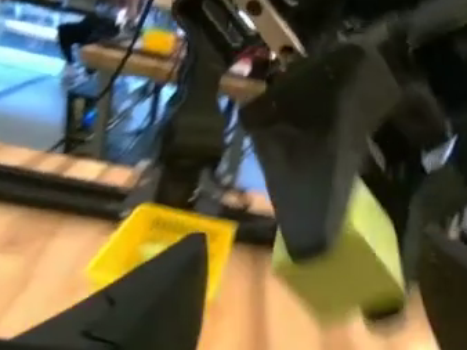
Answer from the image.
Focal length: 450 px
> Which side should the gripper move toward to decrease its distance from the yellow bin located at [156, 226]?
Left
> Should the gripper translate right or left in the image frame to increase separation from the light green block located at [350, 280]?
Left
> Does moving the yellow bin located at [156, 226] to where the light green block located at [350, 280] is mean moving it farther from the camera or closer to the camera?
Closer
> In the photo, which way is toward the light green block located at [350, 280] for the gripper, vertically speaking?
Down
